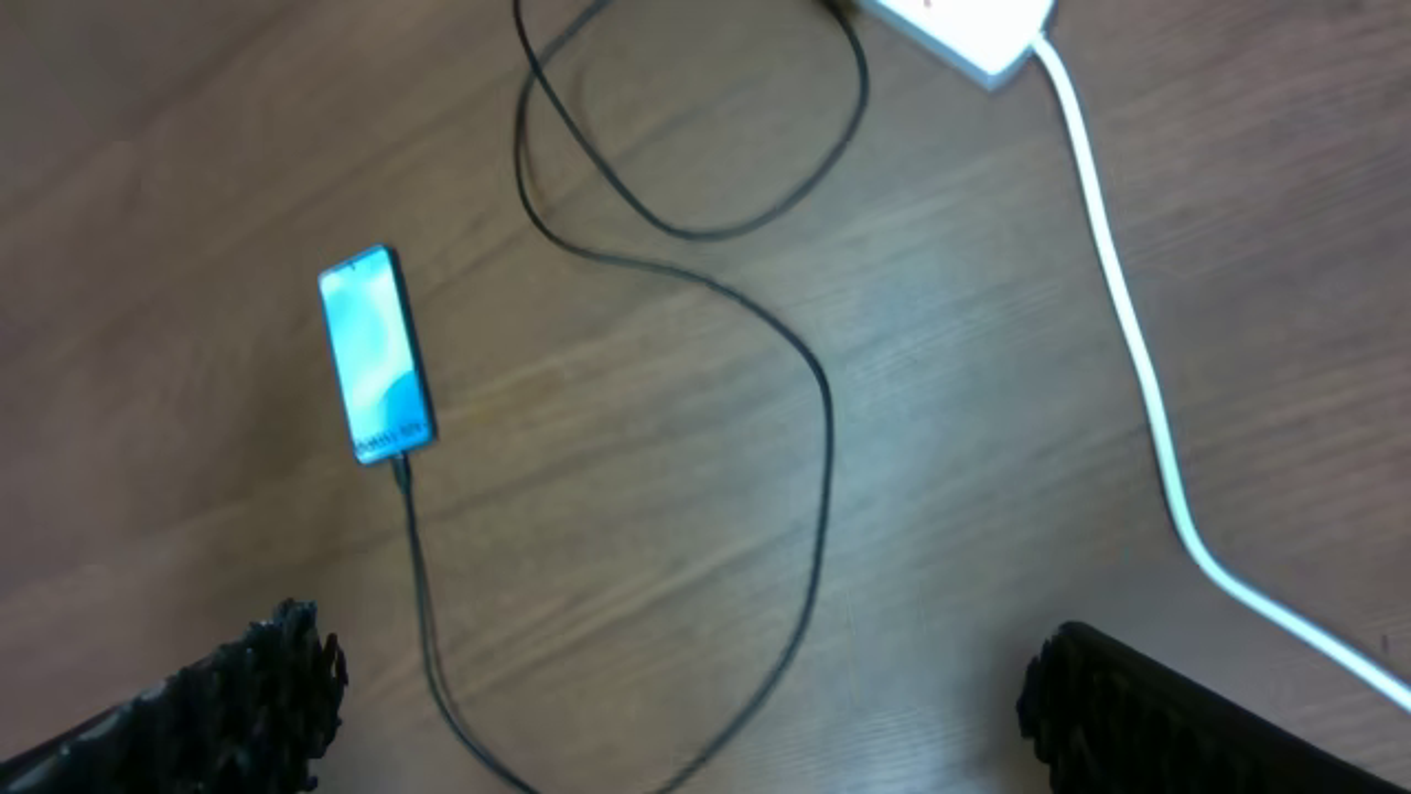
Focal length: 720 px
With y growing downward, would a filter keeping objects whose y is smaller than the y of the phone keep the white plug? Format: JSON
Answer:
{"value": "yes"}
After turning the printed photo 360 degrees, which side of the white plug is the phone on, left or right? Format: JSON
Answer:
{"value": "left"}
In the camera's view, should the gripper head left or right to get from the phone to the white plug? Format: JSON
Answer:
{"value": "right"}
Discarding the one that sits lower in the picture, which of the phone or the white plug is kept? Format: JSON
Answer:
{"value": "the white plug"}
